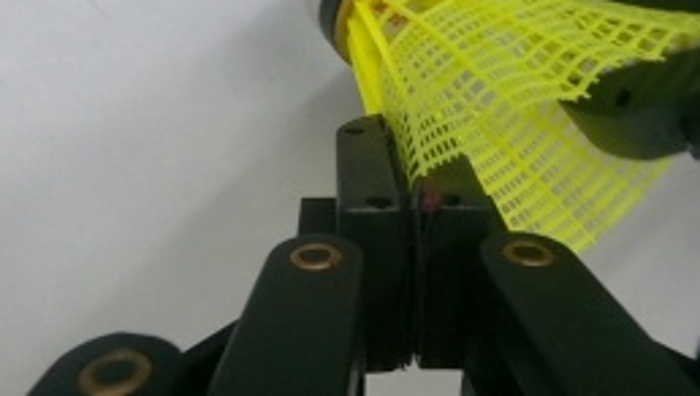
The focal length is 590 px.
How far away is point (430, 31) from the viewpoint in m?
0.096

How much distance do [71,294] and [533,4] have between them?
0.391 ft

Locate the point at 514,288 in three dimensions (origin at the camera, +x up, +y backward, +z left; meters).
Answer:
(-0.011, -0.069, -0.019)

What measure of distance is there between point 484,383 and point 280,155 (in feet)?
0.296

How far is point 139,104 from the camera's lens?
0.154m

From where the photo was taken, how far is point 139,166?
14.9 centimetres

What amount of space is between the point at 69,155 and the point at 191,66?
38 millimetres

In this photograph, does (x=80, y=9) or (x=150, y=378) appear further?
(x=80, y=9)

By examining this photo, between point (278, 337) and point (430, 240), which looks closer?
point (278, 337)

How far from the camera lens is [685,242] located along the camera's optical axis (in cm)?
15.8

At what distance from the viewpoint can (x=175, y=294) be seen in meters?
0.142

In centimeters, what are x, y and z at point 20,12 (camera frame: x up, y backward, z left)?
(4.9, -15.7, 8.7)

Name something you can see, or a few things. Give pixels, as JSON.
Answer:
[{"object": "yellow shuttlecock", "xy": [489, 80]}]

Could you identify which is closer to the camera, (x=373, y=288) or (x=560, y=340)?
(x=560, y=340)

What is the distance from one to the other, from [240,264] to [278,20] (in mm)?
68

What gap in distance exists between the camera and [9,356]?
0.136m

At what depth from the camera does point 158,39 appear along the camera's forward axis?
0.519ft

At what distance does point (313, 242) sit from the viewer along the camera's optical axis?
81mm
